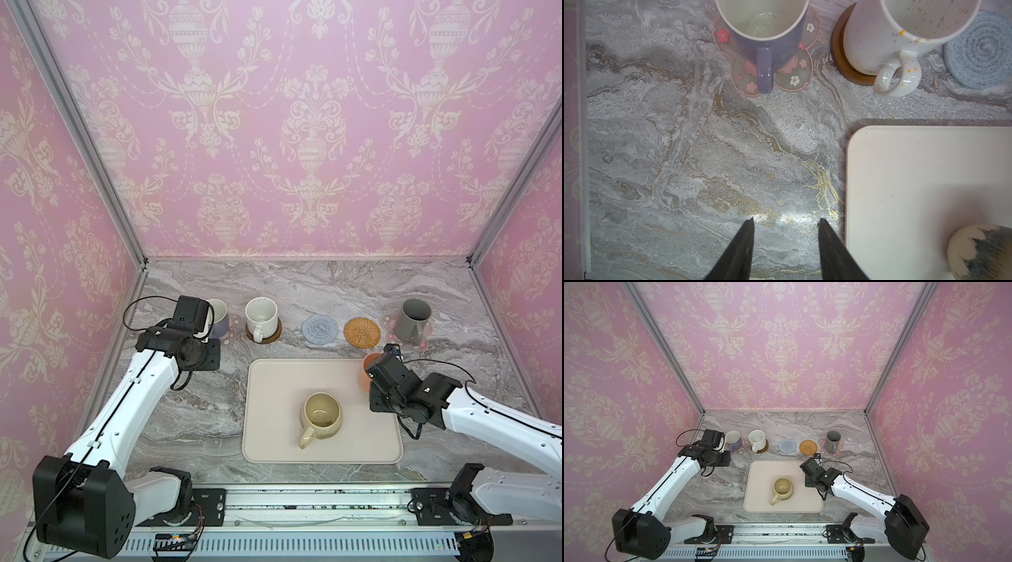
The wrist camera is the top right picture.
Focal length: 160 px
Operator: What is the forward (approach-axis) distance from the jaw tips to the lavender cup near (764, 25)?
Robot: Around 21 cm to go.
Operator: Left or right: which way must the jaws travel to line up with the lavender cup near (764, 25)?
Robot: Left.
